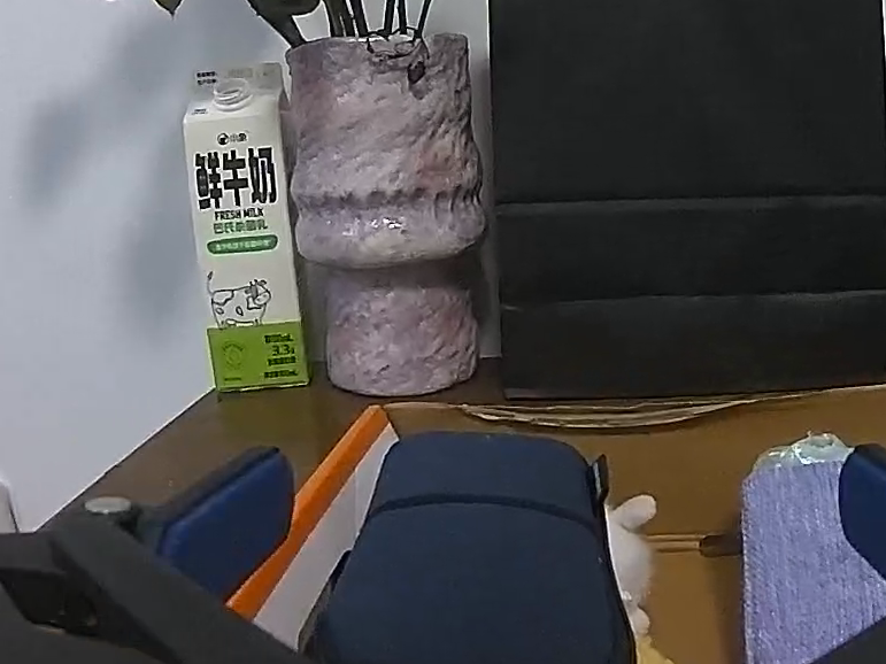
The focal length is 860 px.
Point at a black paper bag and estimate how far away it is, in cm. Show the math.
Location: (691, 138)
Edges: (492, 93), (884, 74)
Apparent size = √((884 − 492)² + (93 − 74)²) = 392 px
True size ≈ 25.4 cm
Depth = focal length × true size / apparent size = 860 × 25.4 / 392 = 55.7 cm
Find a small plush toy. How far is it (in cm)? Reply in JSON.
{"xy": [633, 534], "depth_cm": 30.4}
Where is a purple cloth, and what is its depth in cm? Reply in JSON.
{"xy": [806, 563], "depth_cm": 26.9}
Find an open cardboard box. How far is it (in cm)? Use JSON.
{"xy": [806, 408], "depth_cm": 34.7}
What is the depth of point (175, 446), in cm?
50.7
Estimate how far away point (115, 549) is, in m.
0.082
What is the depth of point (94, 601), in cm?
7.6
